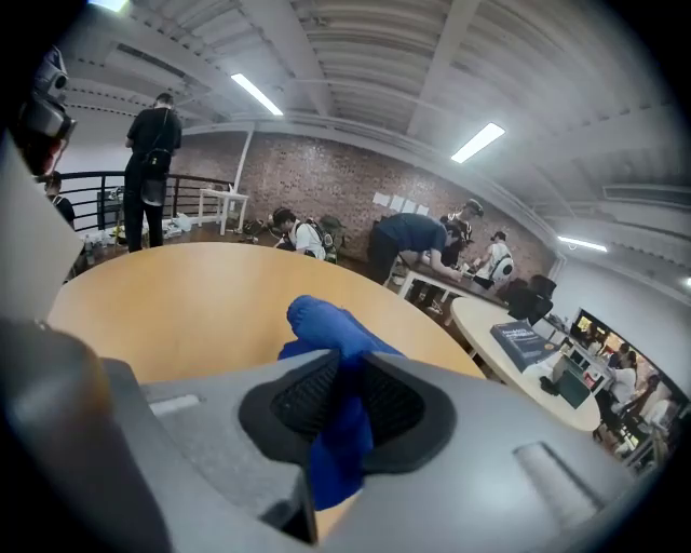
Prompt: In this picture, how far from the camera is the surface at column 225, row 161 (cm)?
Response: Approximately 287.9 centimetres.

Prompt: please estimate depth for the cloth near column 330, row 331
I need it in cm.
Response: It's roughly 11.1 centimetres from the lens.

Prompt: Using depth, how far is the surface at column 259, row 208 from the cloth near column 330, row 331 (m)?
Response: About 4.116 metres, straight-line.

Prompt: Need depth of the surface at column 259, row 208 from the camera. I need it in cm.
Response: 332.4 centimetres, roughly.

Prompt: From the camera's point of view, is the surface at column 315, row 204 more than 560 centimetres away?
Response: no

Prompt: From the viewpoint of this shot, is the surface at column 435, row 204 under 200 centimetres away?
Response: no

